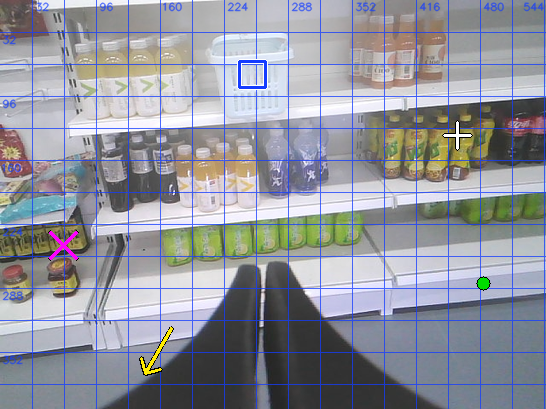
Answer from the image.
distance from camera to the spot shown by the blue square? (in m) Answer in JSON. {"value_m": 0.98}
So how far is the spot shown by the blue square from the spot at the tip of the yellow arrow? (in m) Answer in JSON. {"value_m": 0.90}
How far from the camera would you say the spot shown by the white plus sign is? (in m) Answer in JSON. {"value_m": 1.27}
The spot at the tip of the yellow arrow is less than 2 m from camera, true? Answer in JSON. {"value": true}
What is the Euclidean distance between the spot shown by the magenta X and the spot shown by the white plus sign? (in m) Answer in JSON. {"value_m": 1.38}
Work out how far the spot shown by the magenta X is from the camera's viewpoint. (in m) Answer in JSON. {"value_m": 1.53}
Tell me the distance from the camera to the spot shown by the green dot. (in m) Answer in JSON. {"value_m": 1.37}
